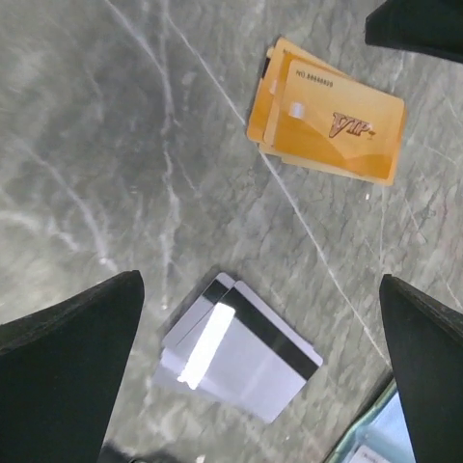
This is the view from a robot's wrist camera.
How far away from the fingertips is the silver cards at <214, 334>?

roughly 10.9 cm

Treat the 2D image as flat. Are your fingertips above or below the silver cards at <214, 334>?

above

